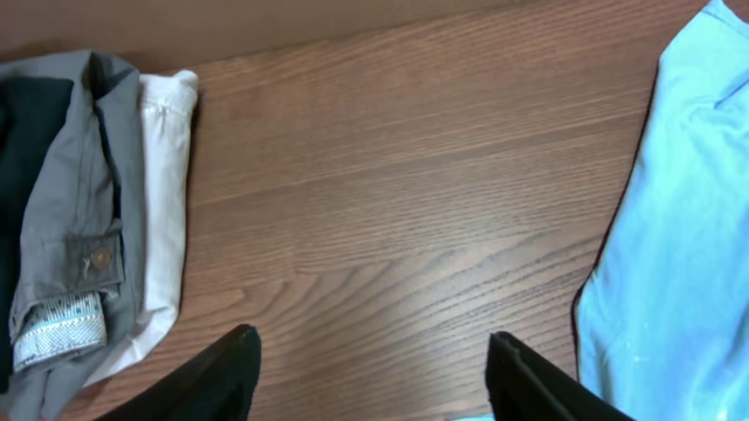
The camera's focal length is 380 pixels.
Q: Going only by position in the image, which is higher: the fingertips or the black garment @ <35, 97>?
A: The black garment @ <35, 97>.
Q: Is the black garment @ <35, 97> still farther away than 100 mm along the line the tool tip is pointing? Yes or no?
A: Yes.
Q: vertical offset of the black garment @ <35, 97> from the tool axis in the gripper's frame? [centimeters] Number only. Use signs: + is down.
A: -3
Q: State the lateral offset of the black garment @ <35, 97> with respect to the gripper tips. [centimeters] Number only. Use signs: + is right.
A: -23
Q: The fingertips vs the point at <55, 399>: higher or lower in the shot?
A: Higher.
